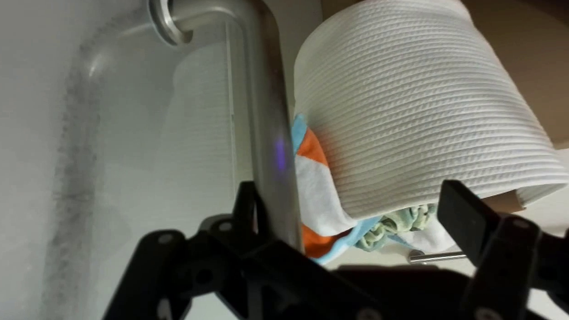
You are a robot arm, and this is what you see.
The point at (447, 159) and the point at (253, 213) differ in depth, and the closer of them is the point at (253, 213).
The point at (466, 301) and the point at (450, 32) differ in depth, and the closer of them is the point at (466, 301).
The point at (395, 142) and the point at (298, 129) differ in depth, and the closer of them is the point at (395, 142).
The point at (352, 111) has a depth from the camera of forty-six centimetres.
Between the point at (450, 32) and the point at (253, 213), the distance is fifty centimetres.
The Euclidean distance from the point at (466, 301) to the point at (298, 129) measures forty-two centimetres.
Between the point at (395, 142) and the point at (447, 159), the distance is six centimetres.
